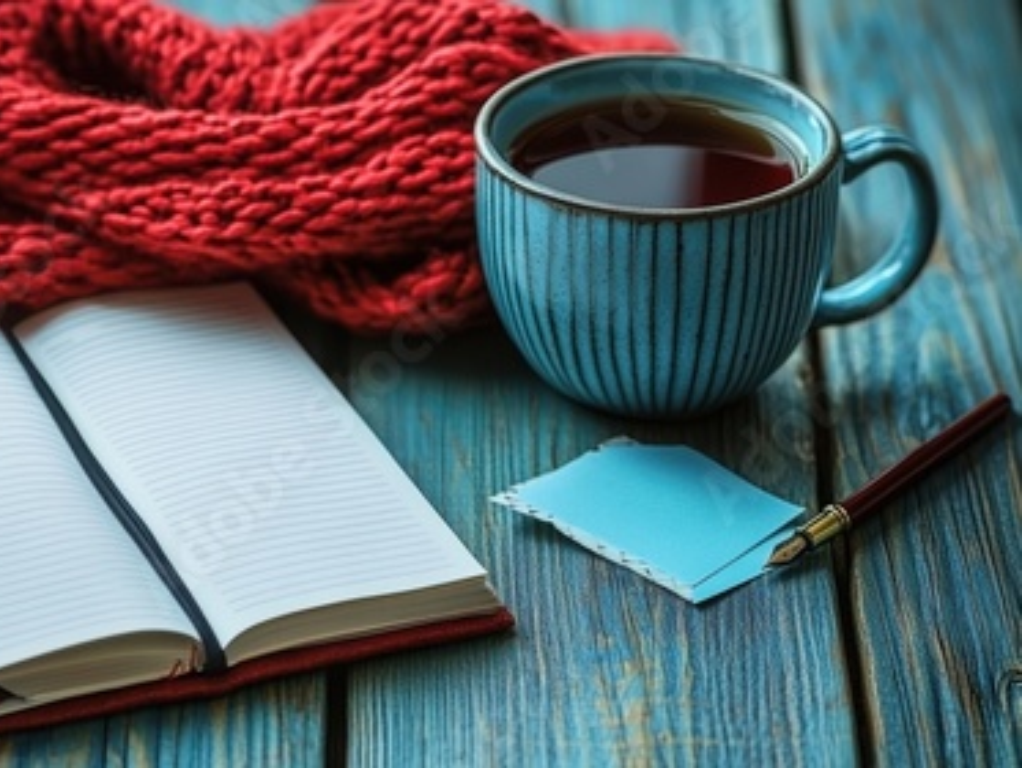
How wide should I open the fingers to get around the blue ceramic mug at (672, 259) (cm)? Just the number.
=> 11.7
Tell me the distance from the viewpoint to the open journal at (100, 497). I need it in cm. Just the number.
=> 79.4
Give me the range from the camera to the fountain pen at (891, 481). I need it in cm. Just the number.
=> 80.9
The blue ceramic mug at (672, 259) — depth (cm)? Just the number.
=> 79.1
